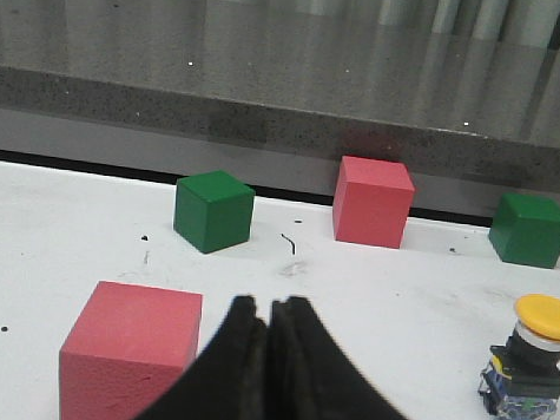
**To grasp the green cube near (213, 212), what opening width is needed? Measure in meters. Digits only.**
0.064

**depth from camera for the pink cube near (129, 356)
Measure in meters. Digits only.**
0.272

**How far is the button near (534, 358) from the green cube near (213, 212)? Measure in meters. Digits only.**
0.249

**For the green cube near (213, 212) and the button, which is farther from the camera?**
green cube

